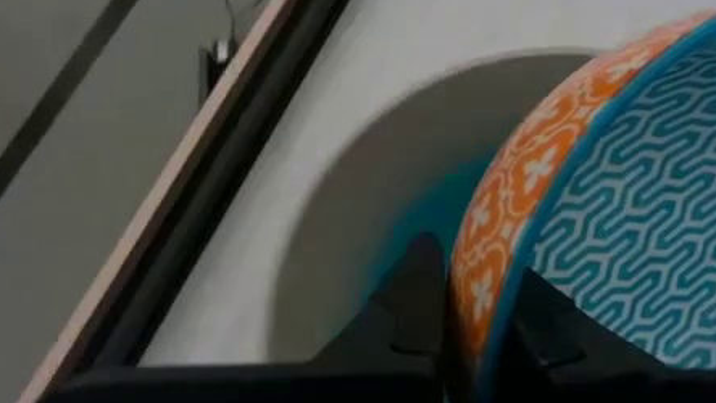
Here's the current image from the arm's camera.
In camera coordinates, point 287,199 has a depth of 0.228 metres.
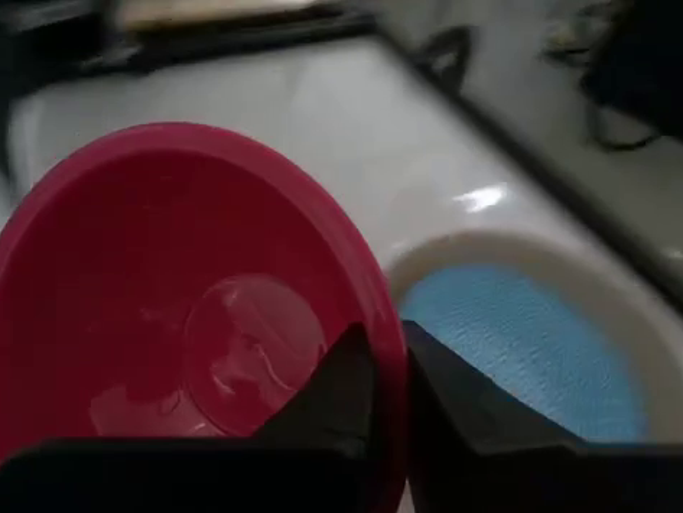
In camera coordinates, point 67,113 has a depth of 0.411 metres.
